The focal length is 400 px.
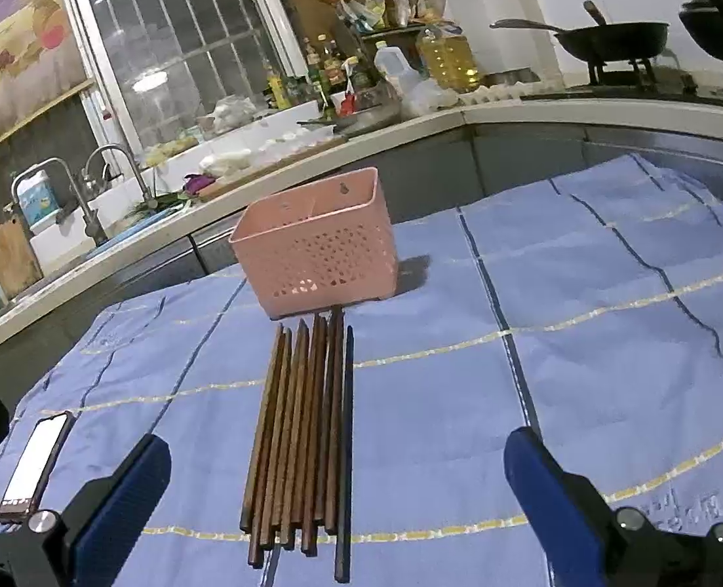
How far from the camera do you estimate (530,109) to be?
2.479ft

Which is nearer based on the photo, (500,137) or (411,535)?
(411,535)

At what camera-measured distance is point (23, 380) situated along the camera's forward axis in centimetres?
73.2

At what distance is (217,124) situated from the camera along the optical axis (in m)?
1.234

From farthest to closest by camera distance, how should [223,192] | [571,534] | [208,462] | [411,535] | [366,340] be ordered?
[223,192] → [366,340] → [208,462] → [411,535] → [571,534]

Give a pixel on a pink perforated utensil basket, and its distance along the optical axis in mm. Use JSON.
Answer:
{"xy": [315, 250], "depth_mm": 403}

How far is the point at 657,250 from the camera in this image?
333 mm

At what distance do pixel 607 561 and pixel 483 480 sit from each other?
16.7 cm

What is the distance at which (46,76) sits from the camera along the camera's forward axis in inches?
38.13

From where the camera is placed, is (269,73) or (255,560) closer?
(255,560)

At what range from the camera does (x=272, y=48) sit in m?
1.367

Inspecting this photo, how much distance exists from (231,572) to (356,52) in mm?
1435

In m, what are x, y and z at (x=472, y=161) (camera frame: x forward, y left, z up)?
(1.025, -0.303, 0.359)

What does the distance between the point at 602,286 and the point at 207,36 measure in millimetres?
1665

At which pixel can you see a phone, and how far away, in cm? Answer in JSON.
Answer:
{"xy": [34, 462], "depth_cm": 32.0}

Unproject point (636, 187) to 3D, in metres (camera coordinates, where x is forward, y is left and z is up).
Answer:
(0.469, -0.397, 0.159)

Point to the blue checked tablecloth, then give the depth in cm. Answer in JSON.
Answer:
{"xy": [561, 400], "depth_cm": 23.7}

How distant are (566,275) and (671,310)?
11.3 centimetres

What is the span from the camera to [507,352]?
294 millimetres

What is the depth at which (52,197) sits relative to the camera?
1082 millimetres
